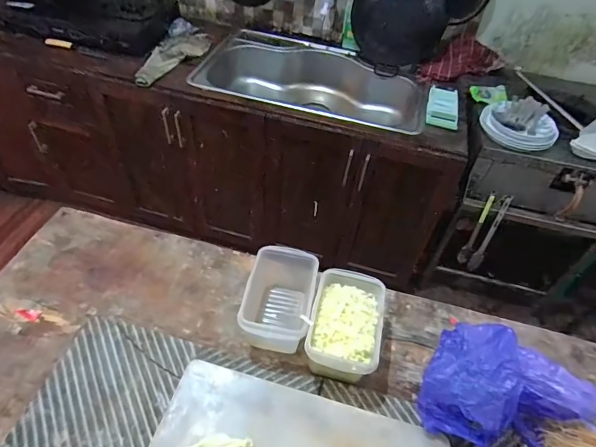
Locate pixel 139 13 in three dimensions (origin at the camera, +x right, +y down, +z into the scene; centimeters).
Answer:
(-62.9, -83.6, 156.7)

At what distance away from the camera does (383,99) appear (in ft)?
5.271

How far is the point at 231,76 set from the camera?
5.609 feet

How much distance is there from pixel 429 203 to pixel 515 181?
0.264 metres

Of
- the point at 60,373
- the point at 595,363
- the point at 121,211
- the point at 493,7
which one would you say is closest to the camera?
the point at 60,373

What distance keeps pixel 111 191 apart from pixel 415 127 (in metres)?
1.583

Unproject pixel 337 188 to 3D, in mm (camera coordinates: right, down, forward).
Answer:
(144, -126, 1420)

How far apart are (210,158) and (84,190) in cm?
89.2

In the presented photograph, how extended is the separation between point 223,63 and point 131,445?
1.480 metres

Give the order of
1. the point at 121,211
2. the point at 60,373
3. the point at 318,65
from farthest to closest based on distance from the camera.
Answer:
1. the point at 121,211
2. the point at 318,65
3. the point at 60,373

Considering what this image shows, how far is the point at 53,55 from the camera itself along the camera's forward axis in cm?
153.3

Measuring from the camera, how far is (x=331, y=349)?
56.7 centimetres

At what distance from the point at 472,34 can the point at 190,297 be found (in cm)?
136.0

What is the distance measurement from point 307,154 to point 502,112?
2.117ft

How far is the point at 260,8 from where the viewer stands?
164.6cm

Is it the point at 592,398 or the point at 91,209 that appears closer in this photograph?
the point at 592,398

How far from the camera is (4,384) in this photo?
1.911 ft

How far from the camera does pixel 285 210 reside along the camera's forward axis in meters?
1.566

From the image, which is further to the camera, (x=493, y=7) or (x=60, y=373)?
(x=493, y=7)

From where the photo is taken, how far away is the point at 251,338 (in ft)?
2.171

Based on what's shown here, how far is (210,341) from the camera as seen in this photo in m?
0.650

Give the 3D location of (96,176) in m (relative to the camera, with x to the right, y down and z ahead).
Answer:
(-1.049, -0.243, 2.056)

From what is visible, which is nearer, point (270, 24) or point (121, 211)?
point (270, 24)
